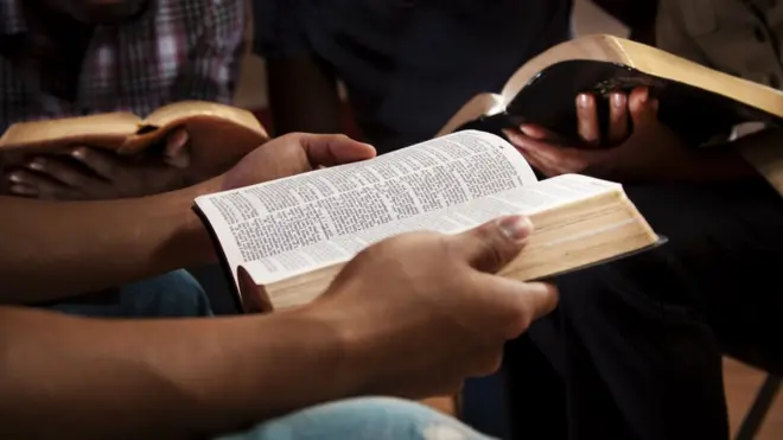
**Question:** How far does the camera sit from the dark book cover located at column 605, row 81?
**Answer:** I'd estimate 87.4 cm.

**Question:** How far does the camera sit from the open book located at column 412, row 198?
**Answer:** I'd estimate 75.9 cm.

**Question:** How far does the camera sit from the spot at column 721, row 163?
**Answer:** I'd estimate 95.3 cm.

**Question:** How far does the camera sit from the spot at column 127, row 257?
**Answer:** I'd estimate 83.7 cm.

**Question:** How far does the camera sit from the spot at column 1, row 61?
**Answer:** I'd estimate 108.6 cm.

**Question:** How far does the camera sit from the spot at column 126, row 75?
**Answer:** I'd estimate 113.2 cm.

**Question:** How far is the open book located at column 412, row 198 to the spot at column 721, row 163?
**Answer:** 29.3 cm or so.

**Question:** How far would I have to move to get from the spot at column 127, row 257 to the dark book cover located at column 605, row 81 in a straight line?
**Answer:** My estimate is 32.0 cm.

